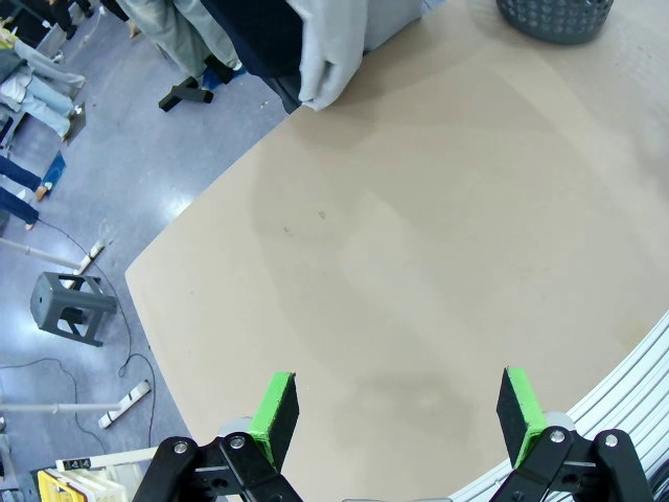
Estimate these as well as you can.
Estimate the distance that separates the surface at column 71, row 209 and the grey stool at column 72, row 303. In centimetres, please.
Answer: 104.2 centimetres
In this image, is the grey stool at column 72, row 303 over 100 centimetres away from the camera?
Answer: Yes
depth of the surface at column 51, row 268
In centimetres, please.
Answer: 225.5 centimetres
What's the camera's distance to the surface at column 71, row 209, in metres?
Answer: 2.285 metres
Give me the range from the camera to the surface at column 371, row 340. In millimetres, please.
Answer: 462 millimetres
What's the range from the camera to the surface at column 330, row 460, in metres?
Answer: 0.442 metres
